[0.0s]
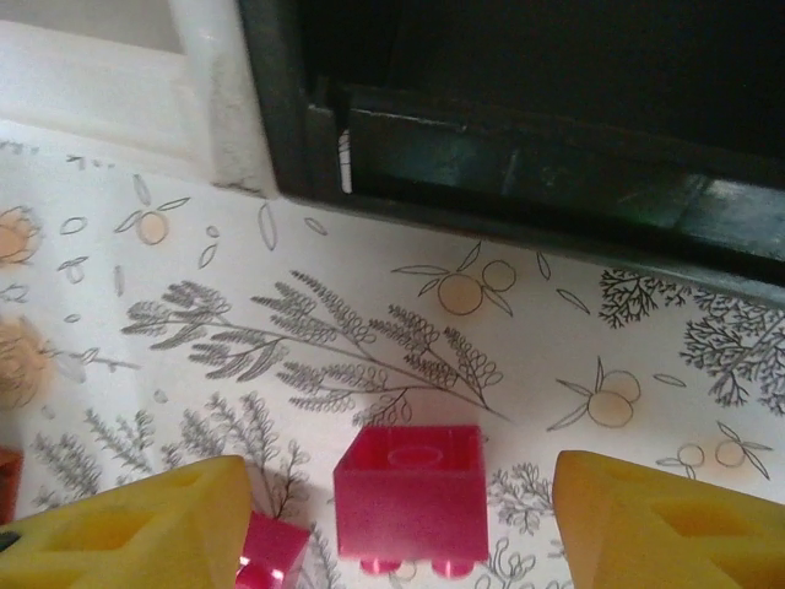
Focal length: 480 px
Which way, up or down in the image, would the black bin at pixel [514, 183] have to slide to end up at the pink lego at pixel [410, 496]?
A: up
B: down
B: down

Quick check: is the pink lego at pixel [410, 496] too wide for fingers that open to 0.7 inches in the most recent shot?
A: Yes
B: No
A: Yes

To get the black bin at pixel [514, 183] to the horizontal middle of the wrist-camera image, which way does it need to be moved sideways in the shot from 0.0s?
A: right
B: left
B: left

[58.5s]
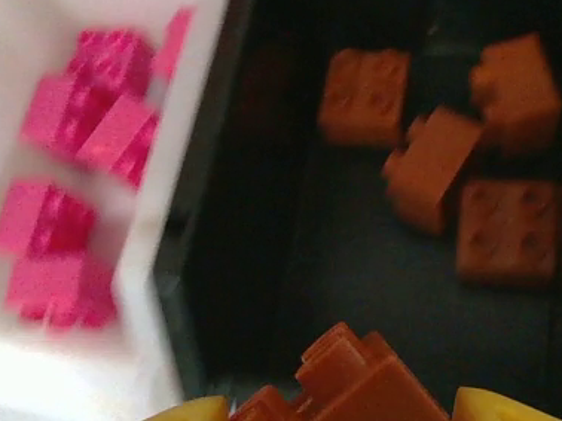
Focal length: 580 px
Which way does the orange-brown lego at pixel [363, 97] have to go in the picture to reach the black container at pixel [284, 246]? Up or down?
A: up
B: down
B: down

